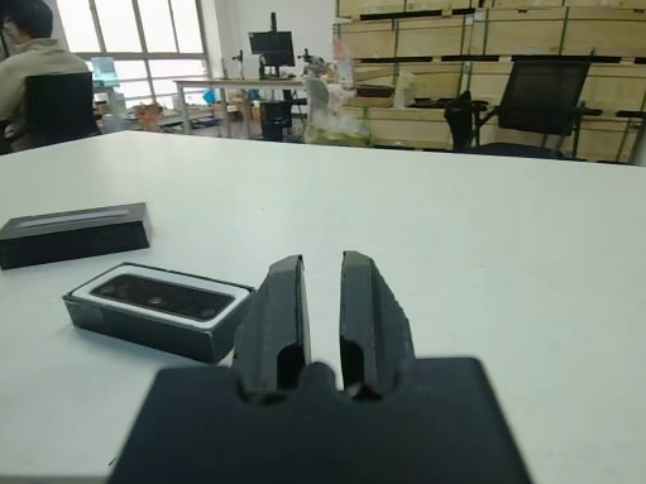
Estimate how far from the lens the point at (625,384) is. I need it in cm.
17 cm
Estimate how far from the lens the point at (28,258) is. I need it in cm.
30 cm
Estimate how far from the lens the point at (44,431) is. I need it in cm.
16 cm
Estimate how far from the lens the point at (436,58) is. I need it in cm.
256 cm
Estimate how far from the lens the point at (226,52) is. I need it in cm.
453 cm
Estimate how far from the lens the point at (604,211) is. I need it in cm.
40 cm
